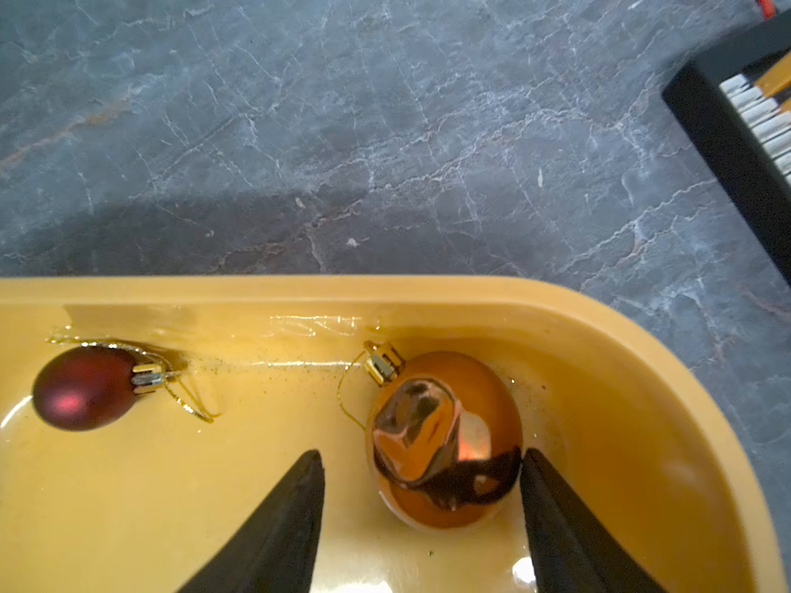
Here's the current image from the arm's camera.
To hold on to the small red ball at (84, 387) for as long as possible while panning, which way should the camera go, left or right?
left
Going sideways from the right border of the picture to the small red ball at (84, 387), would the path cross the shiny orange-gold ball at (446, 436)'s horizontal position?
yes
